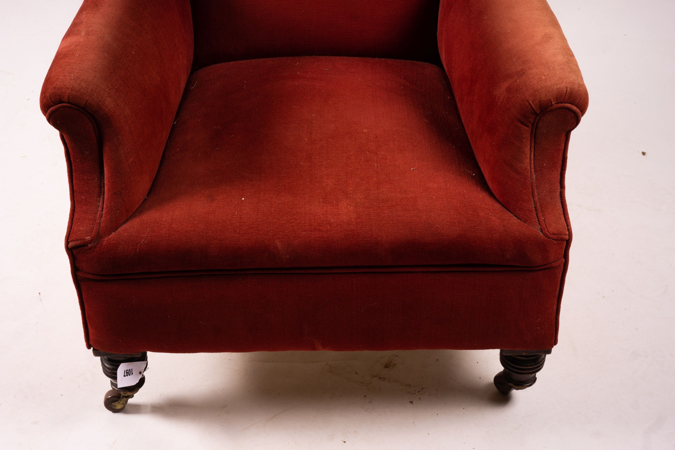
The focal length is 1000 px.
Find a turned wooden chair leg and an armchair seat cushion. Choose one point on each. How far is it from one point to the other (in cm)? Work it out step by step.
Turned wooden chair leg: at (125, 375), depth: about 133.5 cm
Armchair seat cushion: at (316, 178), depth: about 127.7 cm
Offset across the image: about 36.4 cm
Depth offset = 133.5 - 127.7 = 5.8 cm
Total distance = sqrt(offset across the image^2 + depth offset^2) = sqrt(36.4^2 + 5.8^2) = 36.9 cm
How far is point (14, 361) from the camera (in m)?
1.451
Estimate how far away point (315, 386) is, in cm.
143.6
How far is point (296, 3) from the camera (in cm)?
153.5
